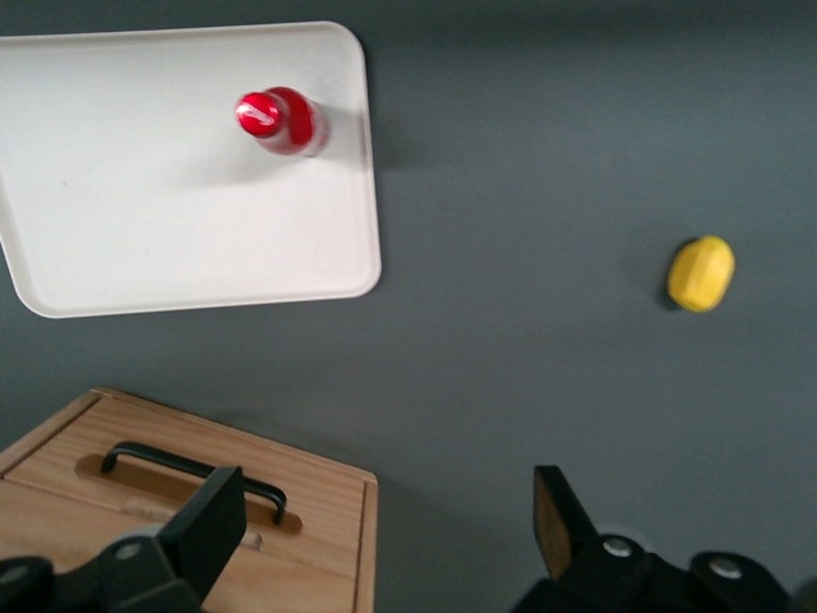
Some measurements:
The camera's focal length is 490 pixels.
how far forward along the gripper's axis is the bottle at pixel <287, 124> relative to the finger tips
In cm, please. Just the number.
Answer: 20.6
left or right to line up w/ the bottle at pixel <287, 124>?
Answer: left
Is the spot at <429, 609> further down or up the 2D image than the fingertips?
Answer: down
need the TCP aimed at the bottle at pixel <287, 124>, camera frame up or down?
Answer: up
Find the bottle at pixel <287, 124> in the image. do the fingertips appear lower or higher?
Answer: lower
